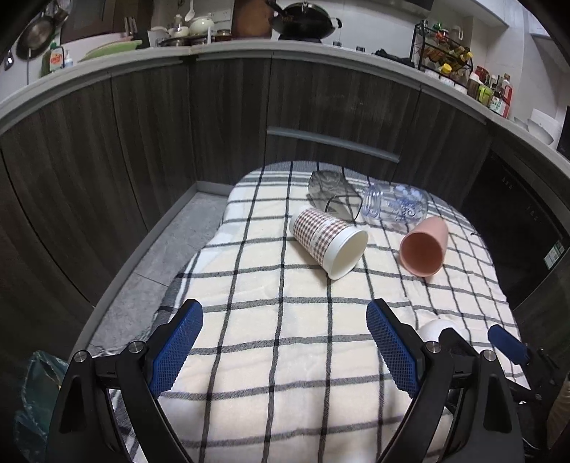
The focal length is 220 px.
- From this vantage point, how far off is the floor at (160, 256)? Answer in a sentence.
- From where the picture was taken, the floor at (160, 256) is about 870 mm away.
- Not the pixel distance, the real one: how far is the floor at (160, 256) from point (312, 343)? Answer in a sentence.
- A straight line from the floor at (160, 256) to point (312, 343) would be 873 mm long.
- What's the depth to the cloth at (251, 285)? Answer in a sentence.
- The cloth at (251, 285) has a depth from the camera of 265 mm.
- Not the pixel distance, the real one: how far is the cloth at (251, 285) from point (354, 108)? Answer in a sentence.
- The 3D distance between the cloth at (251, 285) and point (354, 108) comes to 805 mm.
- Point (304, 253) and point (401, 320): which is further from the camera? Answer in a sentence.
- Of point (304, 253) and point (401, 320), the one with the larger depth is point (304, 253).
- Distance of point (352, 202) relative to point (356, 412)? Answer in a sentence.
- The actual distance between point (356, 412) and point (352, 202) is close to 297 mm.
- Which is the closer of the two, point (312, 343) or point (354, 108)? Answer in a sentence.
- Of point (312, 343) and point (354, 108), nearest the camera position is point (312, 343).
